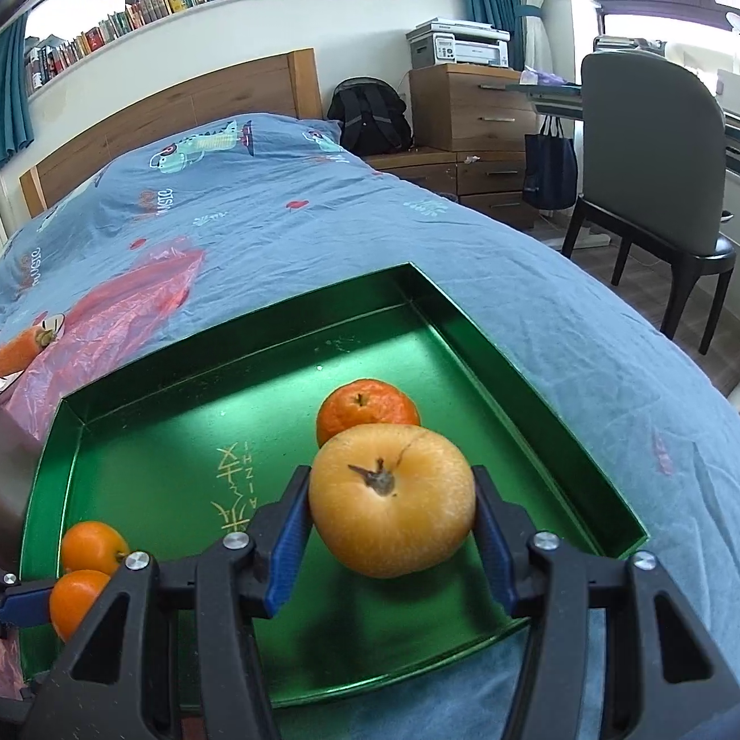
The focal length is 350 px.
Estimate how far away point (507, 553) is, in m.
0.074
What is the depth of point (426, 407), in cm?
18.7
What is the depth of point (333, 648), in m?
0.105
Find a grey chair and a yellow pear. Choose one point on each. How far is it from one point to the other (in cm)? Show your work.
Grey chair: at (651, 159), depth ≈ 49.8 cm
Yellow pear: at (392, 506), depth ≈ 9.1 cm
Gap across the image ≈ 79.4 cm
Depth gap = 49.8 - 9.1 = 40.7 cm
Total distance = √(gap across the image² + depth gap²) = √(79.4² + 40.7²) = 89.2 cm
